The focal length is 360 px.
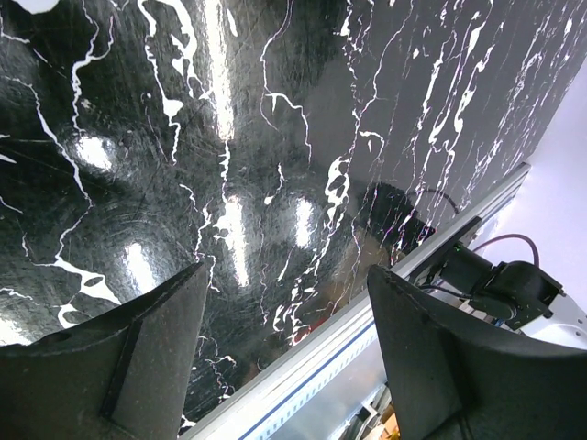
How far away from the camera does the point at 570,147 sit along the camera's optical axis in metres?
0.64

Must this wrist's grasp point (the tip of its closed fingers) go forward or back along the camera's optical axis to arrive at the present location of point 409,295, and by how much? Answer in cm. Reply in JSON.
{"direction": "back", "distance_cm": 4.4}

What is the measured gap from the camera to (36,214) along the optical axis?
0.12 metres

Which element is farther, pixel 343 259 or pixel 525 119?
pixel 525 119

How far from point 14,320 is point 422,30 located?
261 mm

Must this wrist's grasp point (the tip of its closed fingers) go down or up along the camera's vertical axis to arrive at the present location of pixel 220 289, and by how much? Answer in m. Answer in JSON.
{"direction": "down", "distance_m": 0.021}

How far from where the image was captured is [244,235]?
20.9 cm

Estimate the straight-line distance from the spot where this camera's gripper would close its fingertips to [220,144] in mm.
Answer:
65

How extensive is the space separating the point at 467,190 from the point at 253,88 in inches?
16.20

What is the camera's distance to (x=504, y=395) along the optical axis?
0.06m

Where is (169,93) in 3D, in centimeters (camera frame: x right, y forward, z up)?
(-4.7, 13.4, 4.9)

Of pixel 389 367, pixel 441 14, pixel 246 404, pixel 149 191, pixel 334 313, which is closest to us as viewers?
pixel 389 367

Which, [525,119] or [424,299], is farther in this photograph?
[525,119]

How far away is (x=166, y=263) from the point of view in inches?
7.02

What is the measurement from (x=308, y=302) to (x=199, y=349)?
112mm

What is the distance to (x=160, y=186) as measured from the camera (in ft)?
0.50

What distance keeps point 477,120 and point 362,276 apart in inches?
7.97

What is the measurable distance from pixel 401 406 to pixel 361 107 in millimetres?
171

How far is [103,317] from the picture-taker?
0.289 ft

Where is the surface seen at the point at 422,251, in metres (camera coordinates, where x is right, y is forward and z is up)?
(0.171, 0.479, -0.038)

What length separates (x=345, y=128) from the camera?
0.22 meters

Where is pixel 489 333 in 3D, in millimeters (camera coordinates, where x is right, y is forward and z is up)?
(42, 77, -24)

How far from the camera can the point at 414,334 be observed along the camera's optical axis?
96mm

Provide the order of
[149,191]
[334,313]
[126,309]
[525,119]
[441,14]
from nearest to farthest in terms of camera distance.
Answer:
[126,309], [149,191], [441,14], [334,313], [525,119]

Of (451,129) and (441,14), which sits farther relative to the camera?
(451,129)

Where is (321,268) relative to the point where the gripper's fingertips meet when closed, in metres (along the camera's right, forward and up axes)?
(0.024, 0.151, -0.018)

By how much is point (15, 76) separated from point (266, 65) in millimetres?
92
